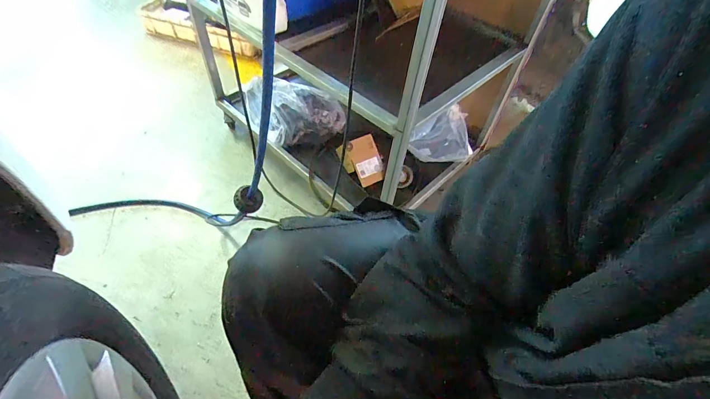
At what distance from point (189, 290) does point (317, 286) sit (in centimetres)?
69.0

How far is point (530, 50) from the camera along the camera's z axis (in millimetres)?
917

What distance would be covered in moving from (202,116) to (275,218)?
512mm

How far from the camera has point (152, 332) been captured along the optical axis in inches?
32.87

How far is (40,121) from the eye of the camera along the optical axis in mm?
1345

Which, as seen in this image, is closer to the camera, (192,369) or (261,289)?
(261,289)

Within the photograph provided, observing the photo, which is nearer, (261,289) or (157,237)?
(261,289)

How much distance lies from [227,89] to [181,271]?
0.649 metres

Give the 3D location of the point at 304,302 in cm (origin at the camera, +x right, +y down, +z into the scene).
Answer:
(-5.4, 11.0, 37.0)

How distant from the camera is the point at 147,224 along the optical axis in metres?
1.038

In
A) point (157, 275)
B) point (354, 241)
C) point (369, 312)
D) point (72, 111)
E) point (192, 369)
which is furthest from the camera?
point (72, 111)

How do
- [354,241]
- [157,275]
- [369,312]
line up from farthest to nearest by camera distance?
[157,275], [354,241], [369,312]

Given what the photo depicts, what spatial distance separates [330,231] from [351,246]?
0.030m

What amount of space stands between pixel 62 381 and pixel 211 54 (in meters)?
1.063

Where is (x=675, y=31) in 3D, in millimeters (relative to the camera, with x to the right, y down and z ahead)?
(205, -108, 221)

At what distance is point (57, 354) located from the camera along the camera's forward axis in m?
0.323

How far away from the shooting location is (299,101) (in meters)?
1.017

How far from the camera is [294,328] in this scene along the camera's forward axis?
0.370m

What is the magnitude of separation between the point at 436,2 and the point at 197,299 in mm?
862

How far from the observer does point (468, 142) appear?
45.77 inches

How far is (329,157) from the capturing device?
116.9cm

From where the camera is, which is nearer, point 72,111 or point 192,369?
point 192,369

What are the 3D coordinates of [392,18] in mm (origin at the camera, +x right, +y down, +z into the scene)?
(94, -449, 856)
